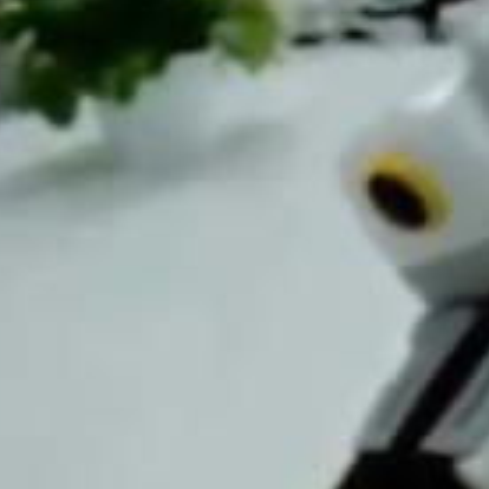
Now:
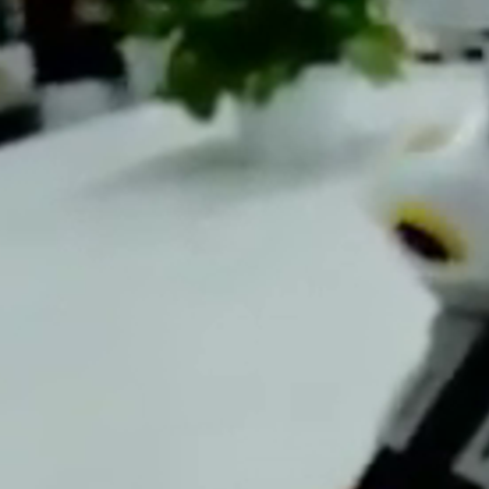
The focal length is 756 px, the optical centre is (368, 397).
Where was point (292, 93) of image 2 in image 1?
[157, 88]
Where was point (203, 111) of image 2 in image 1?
[63, 116]
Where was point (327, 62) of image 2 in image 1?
[195, 49]
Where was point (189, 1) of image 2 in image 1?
out of view
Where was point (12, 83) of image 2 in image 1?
out of view
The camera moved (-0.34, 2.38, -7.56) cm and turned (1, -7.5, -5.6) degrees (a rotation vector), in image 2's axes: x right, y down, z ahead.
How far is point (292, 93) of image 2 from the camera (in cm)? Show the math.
Match in image 1: (157, 88)
Lens distortion: too large to triangulate
Depth by eye ~ 85.5 cm
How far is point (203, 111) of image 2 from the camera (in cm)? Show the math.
Match in image 1: (63, 116)
Lens distortion: too large to triangulate
Depth by eye ~ 86.7 cm
